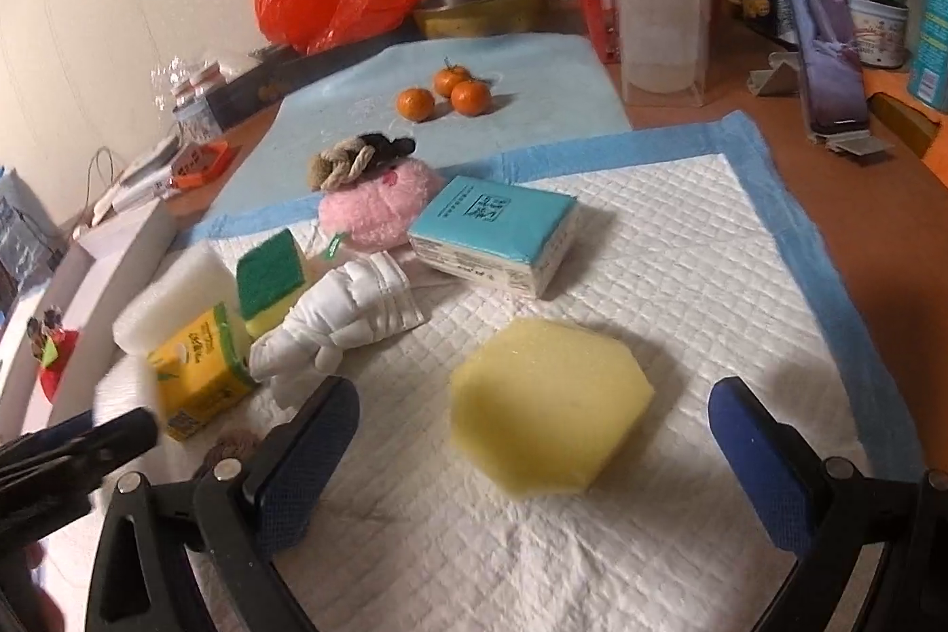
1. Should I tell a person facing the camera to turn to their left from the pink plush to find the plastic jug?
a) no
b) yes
b)
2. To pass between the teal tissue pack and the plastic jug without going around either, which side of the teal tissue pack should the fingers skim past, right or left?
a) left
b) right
b)
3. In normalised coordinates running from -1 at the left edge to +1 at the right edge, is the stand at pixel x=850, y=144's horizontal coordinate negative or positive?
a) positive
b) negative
a)
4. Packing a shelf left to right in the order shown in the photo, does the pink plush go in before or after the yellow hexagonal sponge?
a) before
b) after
a)
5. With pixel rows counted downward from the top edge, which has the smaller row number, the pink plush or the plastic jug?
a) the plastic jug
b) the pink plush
a)
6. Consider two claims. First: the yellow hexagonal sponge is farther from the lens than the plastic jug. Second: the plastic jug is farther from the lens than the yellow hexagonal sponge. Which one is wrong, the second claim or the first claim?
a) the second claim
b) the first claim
b)
